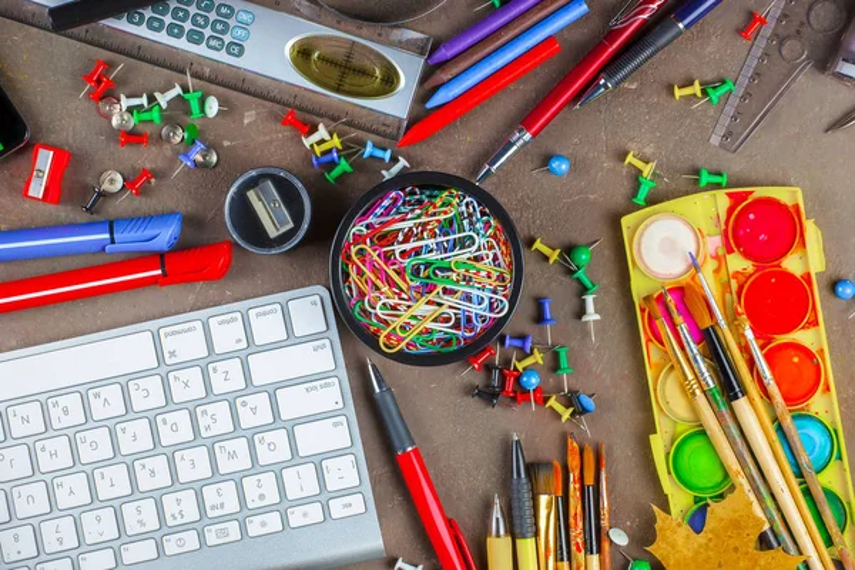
A ruler laid along the keyboard key near x=291, y=362 would read about 0.040 metres.
From the image, the width of the pen cap near x=144, y=234 is estimated at 0.015 metres.
The breadth of the pile of paper clips near x=426, y=270 is about 0.079 metres.
The estimated width of the black bowl near x=428, y=183 is 0.089 metres.
A grasp on the paintbrush near x=734, y=438 requires a jaw opening of about 0.007 metres.
